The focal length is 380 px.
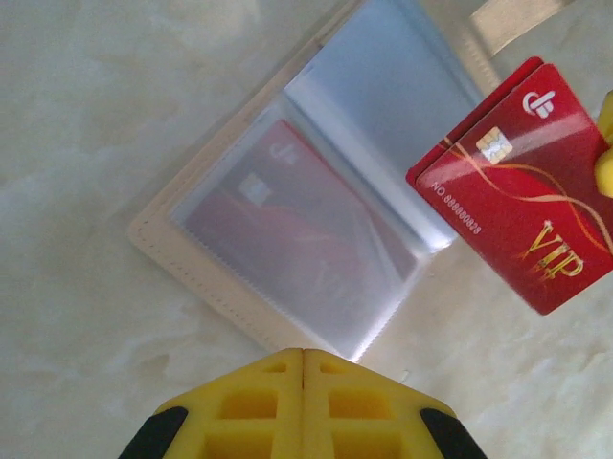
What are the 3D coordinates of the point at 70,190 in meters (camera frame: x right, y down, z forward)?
(-0.076, -0.014, 0.124)

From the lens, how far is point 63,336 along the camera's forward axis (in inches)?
4.94

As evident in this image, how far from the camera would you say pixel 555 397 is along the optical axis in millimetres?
209

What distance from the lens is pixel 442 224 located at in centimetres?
16.6

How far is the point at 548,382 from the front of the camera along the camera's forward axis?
206mm

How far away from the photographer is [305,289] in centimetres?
15.2

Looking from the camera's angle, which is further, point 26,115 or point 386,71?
point 386,71

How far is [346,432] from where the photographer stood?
5.9 centimetres

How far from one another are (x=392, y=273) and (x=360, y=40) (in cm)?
9.7

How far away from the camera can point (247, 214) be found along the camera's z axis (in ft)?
0.467

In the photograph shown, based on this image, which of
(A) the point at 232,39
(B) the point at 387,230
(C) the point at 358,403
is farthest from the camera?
(B) the point at 387,230

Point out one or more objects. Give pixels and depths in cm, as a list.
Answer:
- card holder (392, 97): 15.4 cm
- red cards (521, 196): 13.1 cm

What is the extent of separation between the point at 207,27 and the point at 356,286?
4.54 inches

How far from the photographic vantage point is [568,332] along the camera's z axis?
0.209m

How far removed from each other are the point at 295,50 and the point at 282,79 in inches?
0.52

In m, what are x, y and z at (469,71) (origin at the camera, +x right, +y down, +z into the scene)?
(0.076, -0.073, 0.168)

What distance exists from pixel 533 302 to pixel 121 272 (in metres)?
0.157

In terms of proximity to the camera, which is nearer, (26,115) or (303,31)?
(26,115)
